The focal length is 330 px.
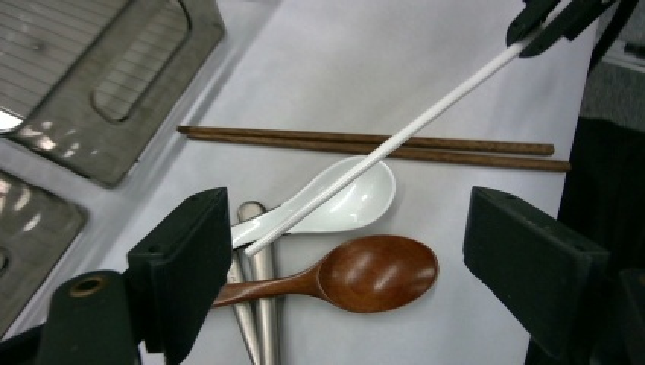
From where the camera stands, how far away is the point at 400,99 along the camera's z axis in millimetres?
235

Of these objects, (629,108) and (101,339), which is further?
(629,108)

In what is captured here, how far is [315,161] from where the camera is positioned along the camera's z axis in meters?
0.220

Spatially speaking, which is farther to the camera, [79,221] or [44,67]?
[44,67]

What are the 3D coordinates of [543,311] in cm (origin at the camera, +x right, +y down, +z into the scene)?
(4.8, 2.8, 7.2)

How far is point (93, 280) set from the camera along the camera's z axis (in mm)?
64

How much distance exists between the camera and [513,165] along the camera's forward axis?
0.213 metres

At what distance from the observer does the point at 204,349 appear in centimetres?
18.1

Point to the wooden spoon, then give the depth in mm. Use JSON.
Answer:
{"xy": [373, 272], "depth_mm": 176}

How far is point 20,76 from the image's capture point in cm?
24.6

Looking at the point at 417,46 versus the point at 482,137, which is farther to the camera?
the point at 417,46

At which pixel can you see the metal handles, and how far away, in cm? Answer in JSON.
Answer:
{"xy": [260, 304], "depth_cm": 18.0}

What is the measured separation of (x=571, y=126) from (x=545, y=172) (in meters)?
0.042

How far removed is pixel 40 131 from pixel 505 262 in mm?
196

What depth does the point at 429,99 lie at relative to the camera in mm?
235

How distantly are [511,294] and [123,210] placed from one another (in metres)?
0.217

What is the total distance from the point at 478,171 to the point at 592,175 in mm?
96

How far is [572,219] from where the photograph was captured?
22.6 cm

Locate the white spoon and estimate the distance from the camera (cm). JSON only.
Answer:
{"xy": [358, 199], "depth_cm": 19.5}

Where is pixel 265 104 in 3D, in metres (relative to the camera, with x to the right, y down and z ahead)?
(-0.041, -0.057, 0.236)
